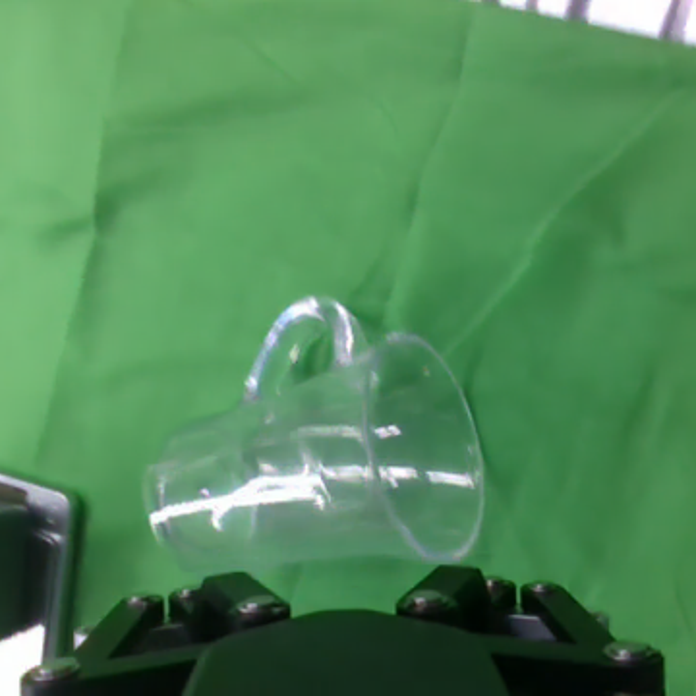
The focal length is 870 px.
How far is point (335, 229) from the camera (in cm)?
41.7
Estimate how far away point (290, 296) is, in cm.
42.9
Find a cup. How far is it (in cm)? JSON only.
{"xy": [333, 472], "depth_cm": 32.9}
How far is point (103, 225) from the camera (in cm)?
47.9
